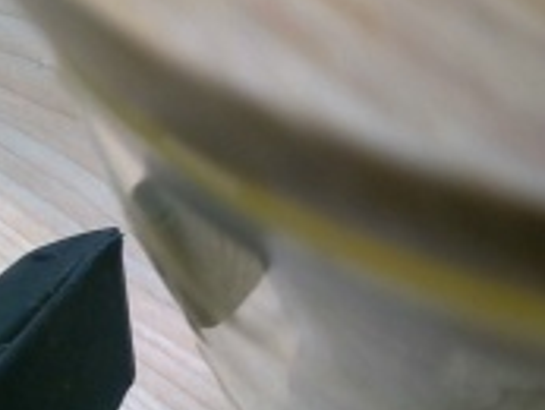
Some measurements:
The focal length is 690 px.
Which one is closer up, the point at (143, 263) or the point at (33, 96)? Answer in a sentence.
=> Of the point at (143, 263) and the point at (33, 96), the shallower in depth is the point at (143, 263).
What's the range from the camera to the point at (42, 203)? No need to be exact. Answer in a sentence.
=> From the lens, the point at (42, 203) is about 21 centimetres away.
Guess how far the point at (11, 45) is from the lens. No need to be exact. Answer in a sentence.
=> From the look of it, the point at (11, 45) is 25 centimetres from the camera.
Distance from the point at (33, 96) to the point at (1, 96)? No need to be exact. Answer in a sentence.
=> Between the point at (1, 96) and the point at (33, 96), the distance is 1 centimetre.
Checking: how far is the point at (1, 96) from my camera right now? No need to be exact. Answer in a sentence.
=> From the look of it, the point at (1, 96) is 24 centimetres from the camera.
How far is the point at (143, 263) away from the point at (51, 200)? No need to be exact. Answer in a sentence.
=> The point at (143, 263) and the point at (51, 200) are 4 centimetres apart.
